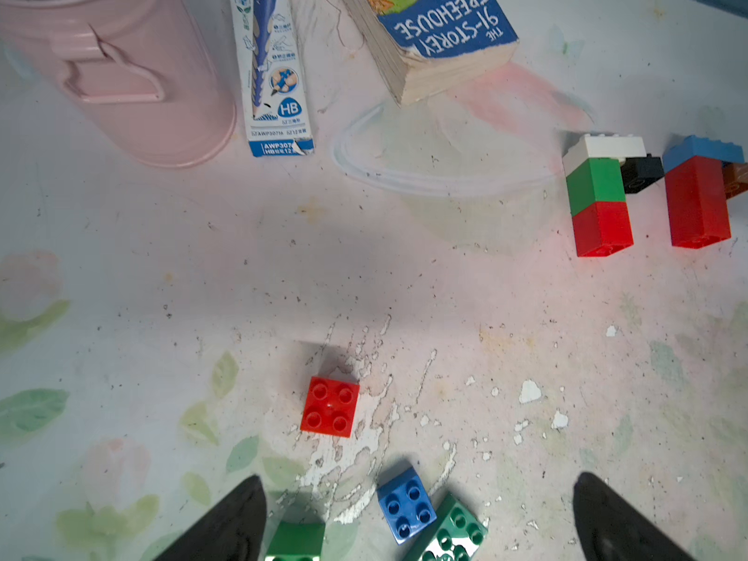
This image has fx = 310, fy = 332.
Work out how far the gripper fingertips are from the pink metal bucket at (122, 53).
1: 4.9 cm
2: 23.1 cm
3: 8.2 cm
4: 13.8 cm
2

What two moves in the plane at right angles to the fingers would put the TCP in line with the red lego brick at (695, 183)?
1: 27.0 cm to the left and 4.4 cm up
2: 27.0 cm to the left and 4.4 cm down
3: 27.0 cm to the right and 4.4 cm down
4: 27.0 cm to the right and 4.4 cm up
4

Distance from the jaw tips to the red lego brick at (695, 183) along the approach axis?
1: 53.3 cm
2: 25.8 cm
2

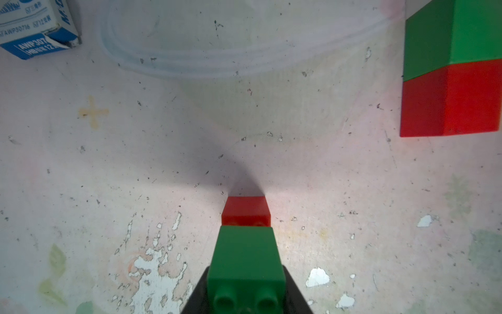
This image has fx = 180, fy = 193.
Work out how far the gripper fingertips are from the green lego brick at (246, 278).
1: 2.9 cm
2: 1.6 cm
1

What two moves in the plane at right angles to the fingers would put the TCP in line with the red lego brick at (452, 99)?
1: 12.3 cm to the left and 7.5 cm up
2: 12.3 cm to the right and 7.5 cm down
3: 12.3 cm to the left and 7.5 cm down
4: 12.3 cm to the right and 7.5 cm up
4

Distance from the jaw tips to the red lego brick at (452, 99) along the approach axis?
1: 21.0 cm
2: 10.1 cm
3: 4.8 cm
3

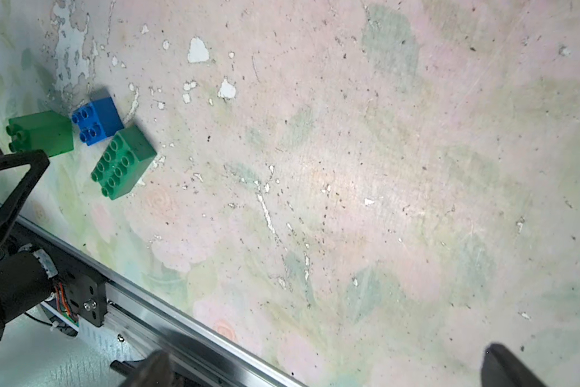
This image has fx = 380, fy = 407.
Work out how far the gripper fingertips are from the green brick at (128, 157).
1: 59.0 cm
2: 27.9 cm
2

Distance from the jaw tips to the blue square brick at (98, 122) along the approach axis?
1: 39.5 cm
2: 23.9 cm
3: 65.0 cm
2

